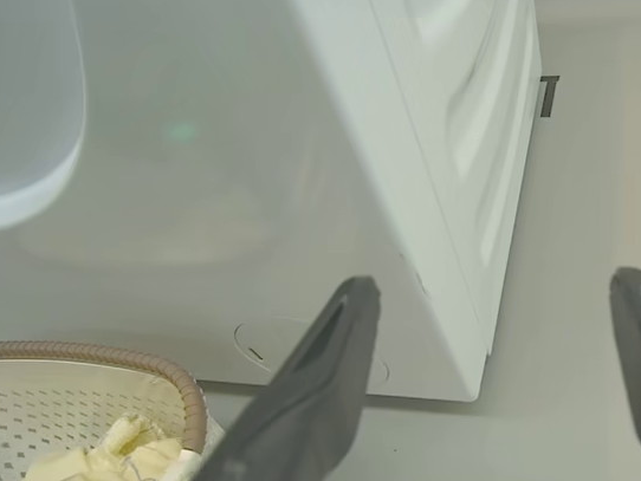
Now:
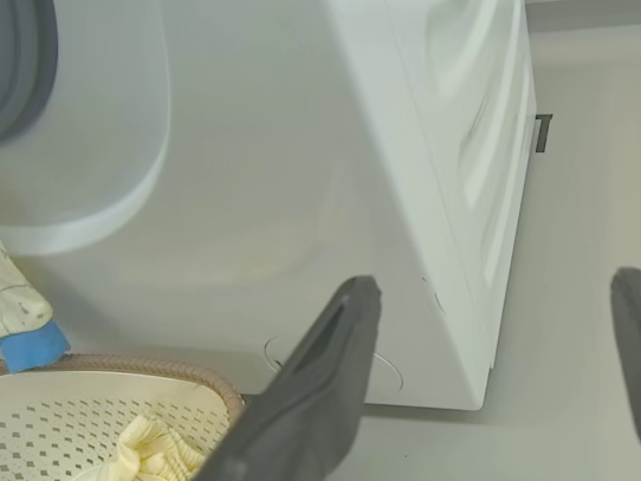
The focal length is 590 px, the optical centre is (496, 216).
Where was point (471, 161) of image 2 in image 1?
[461, 124]
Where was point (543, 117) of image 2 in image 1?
[549, 79]
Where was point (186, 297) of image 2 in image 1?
[140, 280]
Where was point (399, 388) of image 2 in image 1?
[385, 378]
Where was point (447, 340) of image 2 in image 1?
[434, 329]
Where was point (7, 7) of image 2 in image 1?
out of view
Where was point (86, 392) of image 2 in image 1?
[43, 382]
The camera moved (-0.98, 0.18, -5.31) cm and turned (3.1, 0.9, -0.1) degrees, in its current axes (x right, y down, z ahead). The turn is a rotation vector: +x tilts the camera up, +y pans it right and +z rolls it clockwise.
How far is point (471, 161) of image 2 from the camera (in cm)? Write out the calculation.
In image 1: (461, 124)
Lens distortion: small
Without the rotation = (461, 124) rotated by (-3.1, -0.9, 0.1) degrees = (452, 156)
Disparity in x = 452 − 471 = -19 px
Pixels from centre = 452 − 496 = -44 px
Depth = (focal length × move right − pixels from centre × move ahead) ÷ disparity = (590 × (-0.98) − (-44) × (-5.31)) ÷ (-19) = (-578.2 − 233.64) ÷ (-19) = -811.84 ÷ (-19) = 42.7 cm
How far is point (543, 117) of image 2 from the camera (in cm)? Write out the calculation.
In image 1: (549, 79)
Lens distortion: small
Without the rotation = (549, 79) rotated by (-3.1, -0.9, 0.1) degrees = (539, 112)
Disparity in y = 112 − 117 = -5 px, too small to triangulate
Estimated depth ≈ 78.7 cm
